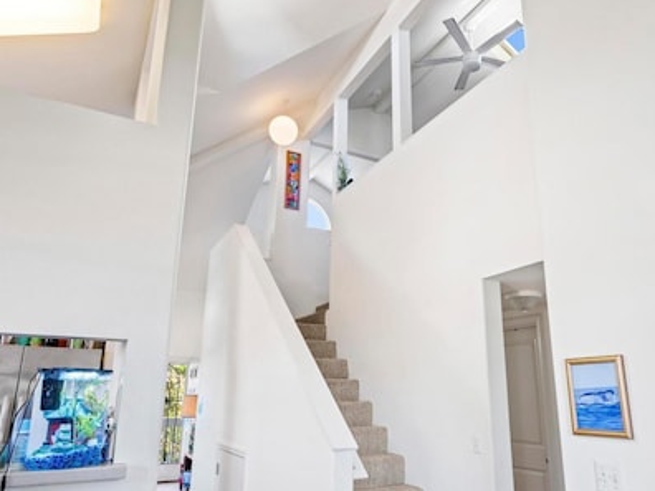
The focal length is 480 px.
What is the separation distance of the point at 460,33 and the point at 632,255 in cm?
368

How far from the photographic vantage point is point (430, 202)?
11.9 feet

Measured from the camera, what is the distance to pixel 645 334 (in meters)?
1.72

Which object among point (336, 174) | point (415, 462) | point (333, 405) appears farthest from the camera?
point (336, 174)

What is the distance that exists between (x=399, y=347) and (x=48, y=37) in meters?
3.46

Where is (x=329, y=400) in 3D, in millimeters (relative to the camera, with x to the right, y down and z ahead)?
(21, 805, 2461)

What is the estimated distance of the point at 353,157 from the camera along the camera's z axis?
7.29 metres

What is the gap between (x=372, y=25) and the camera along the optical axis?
17.1 ft

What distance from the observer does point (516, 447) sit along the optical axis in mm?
3948

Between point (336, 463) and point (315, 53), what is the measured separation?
14.8 ft

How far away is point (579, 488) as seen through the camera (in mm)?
1883

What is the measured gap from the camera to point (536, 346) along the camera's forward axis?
387cm

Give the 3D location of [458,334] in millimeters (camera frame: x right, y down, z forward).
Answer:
(868, 587, 3068)

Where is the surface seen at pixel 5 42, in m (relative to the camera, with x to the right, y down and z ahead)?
(-2.17, -1.38, 3.58)

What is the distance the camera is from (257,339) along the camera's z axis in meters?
3.49

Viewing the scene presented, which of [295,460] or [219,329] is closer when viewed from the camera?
[295,460]

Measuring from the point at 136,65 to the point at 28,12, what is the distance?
1283 mm

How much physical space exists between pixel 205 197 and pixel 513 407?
5220 mm

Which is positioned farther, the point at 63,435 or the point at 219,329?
the point at 219,329

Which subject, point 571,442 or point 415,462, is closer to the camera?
point 571,442

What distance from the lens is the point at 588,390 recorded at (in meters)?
1.90

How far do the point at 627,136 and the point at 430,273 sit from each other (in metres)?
1.76

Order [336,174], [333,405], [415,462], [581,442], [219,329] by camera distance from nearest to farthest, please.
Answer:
[581,442], [333,405], [415,462], [219,329], [336,174]
